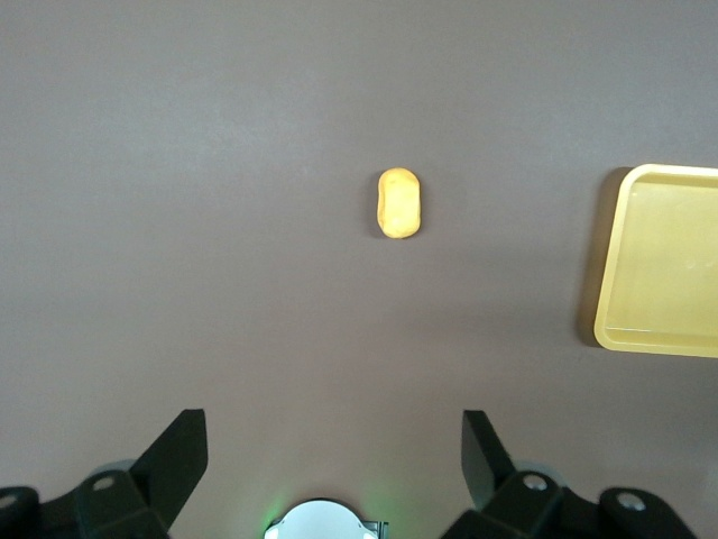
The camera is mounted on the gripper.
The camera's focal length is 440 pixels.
vertical aim offset for the potato seen at (399, 203), gripper frame:
Up: 4.6 inches.
the potato seen at (399, 203) ahead of fingertips along the gripper's pointing direction:
15.8 inches.
sideways alignment to the potato seen at (399, 203):
Right: 2.3 inches.
